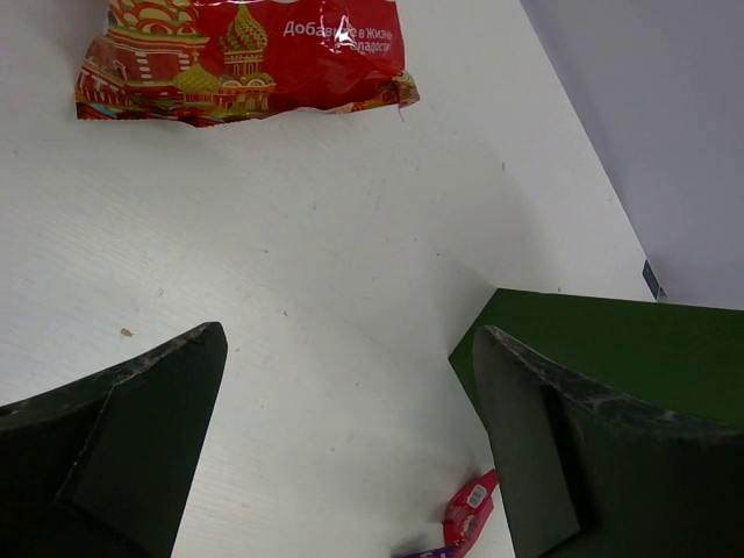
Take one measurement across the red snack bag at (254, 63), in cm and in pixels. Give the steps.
True span: about 17.9 cm
Edges: (84, 63), (403, 63)
Apparent span = 403 - 84 = 319 px
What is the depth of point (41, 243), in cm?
23.1
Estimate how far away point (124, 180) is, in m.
0.25
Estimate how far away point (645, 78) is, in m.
0.54
